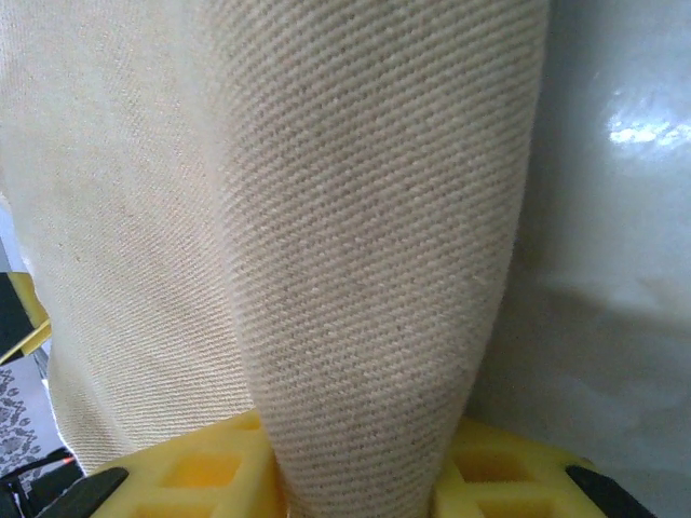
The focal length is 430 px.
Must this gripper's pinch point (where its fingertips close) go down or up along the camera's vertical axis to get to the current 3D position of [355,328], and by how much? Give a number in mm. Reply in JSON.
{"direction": "up", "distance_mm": 26}

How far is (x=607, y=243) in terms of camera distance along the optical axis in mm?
66

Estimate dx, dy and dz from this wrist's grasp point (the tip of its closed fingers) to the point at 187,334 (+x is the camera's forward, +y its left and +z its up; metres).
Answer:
(0.031, 0.047, 0.015)

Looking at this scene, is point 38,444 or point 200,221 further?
point 38,444

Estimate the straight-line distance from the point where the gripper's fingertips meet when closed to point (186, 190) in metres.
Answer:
0.073

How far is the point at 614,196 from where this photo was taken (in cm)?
6.3

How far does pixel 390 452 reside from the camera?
61 mm

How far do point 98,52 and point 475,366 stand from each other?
13.5cm

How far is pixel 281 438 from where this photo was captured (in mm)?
67

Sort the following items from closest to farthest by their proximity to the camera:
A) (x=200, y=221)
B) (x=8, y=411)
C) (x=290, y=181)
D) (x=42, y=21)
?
(x=290, y=181)
(x=200, y=221)
(x=42, y=21)
(x=8, y=411)

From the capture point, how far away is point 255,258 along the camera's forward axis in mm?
62

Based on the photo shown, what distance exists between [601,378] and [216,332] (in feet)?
0.303

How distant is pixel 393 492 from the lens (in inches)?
2.47

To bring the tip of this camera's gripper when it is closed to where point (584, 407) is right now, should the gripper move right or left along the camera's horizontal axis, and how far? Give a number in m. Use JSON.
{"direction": "right", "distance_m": 0.042}

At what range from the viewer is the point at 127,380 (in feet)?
0.484

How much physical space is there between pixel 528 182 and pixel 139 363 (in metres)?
0.130

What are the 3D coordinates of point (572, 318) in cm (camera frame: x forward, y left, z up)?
(7.3, -3.9, -1.0)

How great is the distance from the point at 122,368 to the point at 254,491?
4.40 inches

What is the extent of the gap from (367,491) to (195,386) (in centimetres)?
7.9

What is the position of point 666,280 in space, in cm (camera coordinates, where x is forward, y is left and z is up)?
(6.2, -4.7, -0.2)

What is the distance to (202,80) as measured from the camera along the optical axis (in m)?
0.060

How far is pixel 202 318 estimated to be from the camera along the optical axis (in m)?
0.121

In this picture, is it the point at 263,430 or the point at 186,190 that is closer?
the point at 263,430

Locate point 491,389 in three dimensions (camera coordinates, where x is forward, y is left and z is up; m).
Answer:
(0.088, -0.030, -0.026)

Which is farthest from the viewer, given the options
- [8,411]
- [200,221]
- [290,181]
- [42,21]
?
[8,411]

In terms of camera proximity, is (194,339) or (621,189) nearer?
(621,189)
